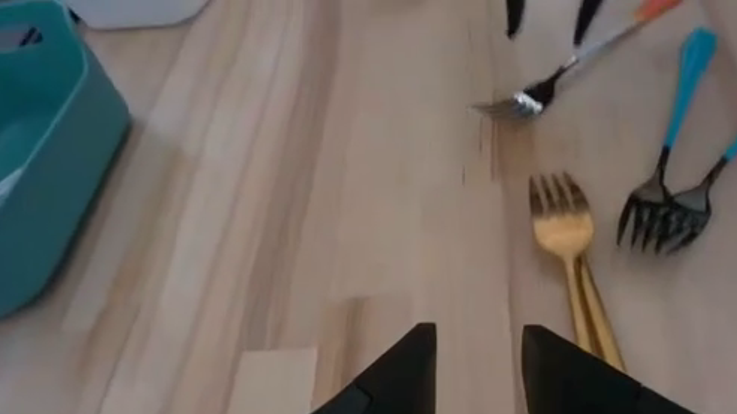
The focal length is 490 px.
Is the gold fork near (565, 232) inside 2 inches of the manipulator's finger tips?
No.
